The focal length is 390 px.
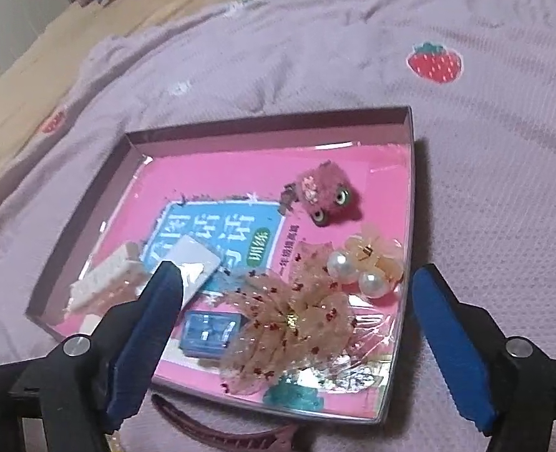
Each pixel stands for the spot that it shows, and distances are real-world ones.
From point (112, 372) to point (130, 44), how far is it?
0.688 m

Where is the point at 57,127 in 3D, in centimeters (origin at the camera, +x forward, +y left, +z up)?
(51.7, 35.1, 14.2)

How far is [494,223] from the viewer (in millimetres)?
226

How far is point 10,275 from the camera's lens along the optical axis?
383 mm

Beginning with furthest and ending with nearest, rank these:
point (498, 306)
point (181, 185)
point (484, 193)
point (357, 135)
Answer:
point (181, 185) → point (357, 135) → point (484, 193) → point (498, 306)

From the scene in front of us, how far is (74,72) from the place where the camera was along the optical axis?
0.737 m

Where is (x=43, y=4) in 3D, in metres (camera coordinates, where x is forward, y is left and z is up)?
(2.014, 1.719, 1.490)

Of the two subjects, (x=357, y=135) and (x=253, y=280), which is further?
(x=357, y=135)

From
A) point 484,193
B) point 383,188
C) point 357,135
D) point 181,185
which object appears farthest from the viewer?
point 181,185

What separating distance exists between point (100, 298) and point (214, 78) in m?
0.297

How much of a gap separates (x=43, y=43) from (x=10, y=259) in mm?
1171

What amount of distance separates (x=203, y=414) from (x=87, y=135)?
1.299ft

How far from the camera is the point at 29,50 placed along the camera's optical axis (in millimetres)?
1178

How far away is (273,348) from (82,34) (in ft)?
3.757

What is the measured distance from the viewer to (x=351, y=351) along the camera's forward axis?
8.77 inches

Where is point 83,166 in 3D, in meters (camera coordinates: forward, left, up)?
(0.436, 0.246, 0.068)

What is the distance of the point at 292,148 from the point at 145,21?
66.2 cm

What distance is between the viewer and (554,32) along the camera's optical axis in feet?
0.971

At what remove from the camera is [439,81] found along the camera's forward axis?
1.034 ft

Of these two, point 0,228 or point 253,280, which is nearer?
point 253,280

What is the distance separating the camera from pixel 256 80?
16.19 inches

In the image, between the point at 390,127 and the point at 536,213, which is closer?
the point at 536,213

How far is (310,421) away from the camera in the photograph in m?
0.206
